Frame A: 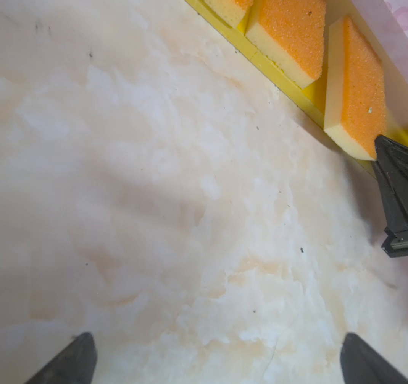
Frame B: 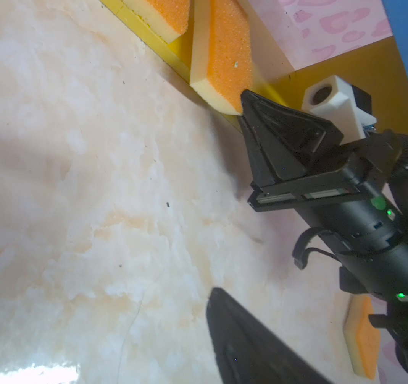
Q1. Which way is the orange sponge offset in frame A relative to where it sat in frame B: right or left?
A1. Right

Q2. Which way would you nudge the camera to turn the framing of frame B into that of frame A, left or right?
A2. Left

